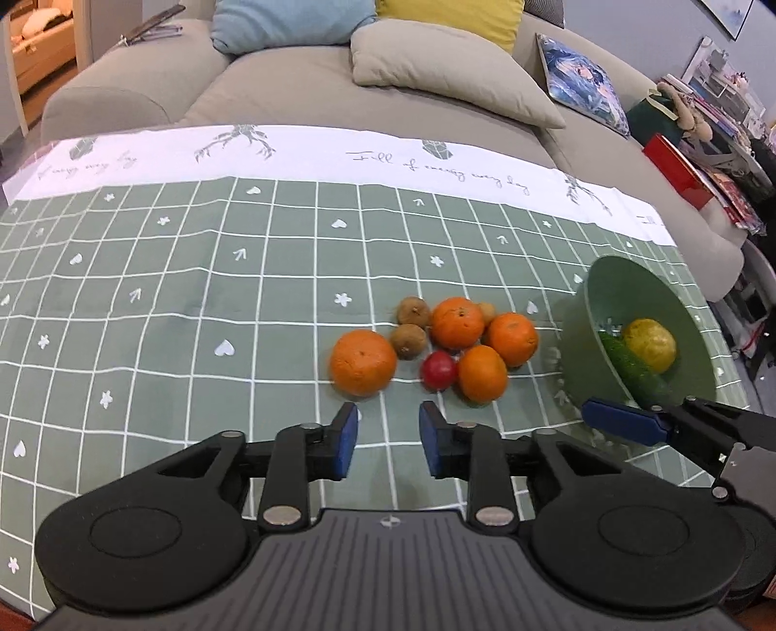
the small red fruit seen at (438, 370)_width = 3.0 centimeters
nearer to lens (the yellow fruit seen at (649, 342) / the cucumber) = The cucumber
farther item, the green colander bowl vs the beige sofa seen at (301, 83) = The beige sofa
